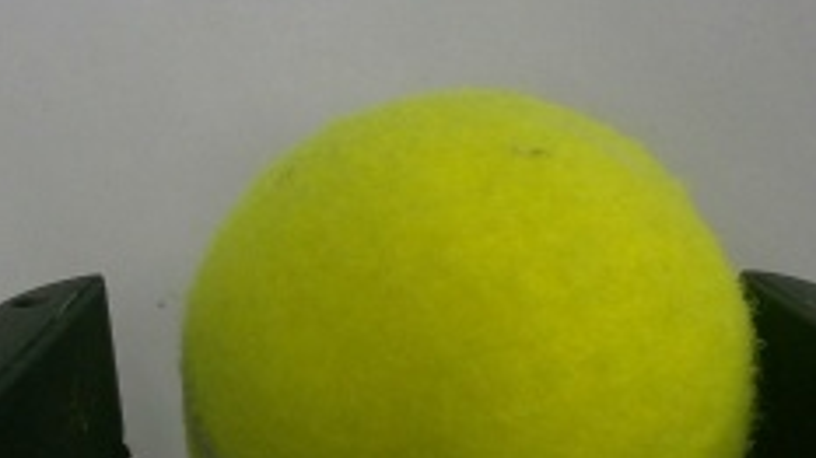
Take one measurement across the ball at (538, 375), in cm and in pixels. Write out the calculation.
Real size ≈ 5.5 cm
Opposite edges: (183, 375), (751, 375)
Size in the image = 751 - 183 = 568 px
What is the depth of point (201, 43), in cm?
13.5
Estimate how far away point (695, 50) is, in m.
0.132
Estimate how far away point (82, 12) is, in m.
0.137
